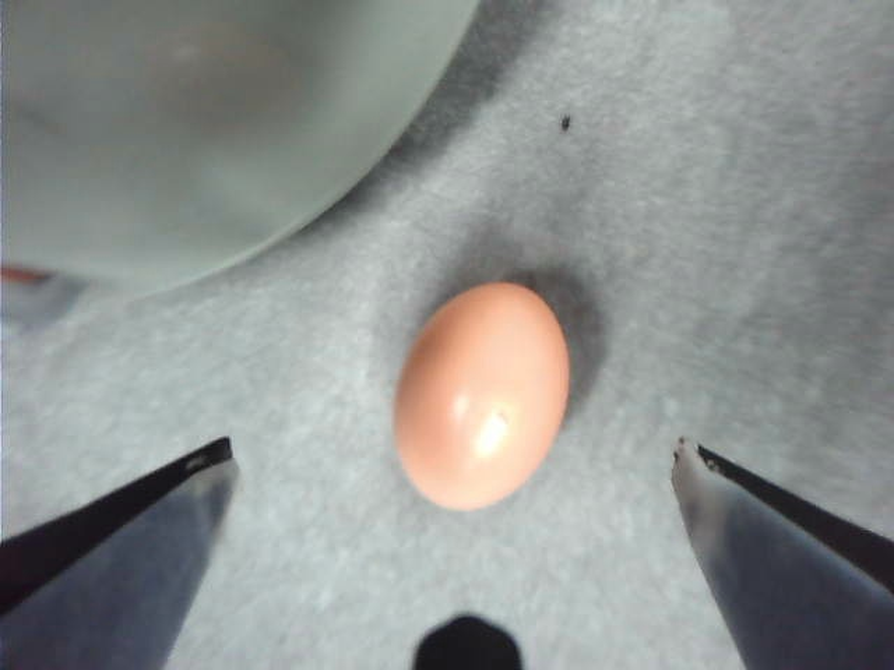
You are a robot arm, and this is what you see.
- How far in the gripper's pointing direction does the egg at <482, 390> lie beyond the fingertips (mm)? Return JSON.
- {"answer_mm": 19}
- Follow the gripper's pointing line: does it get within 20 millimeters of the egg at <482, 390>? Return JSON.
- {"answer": true}
